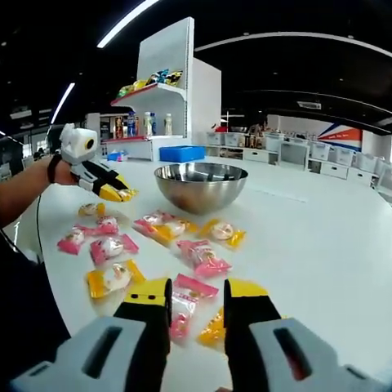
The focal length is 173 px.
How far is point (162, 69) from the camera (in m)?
1.22
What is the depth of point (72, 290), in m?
0.15
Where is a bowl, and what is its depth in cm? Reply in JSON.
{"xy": [201, 185], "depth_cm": 28.2}
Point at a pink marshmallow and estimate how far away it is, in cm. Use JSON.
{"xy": [188, 300], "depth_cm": 14.8}
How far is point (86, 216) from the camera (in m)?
0.35
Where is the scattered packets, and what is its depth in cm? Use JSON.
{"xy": [202, 255], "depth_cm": 21.7}
